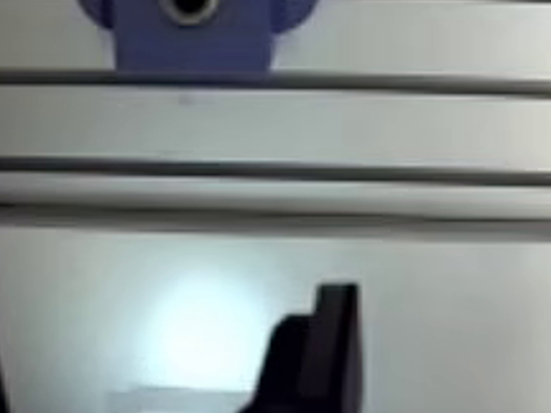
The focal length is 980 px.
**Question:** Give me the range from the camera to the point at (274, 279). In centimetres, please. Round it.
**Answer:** Roughly 52 cm.

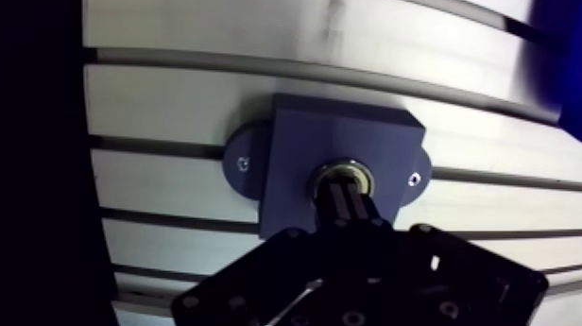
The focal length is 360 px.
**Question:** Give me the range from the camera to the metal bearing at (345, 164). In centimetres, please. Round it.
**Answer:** Roughly 18 cm.

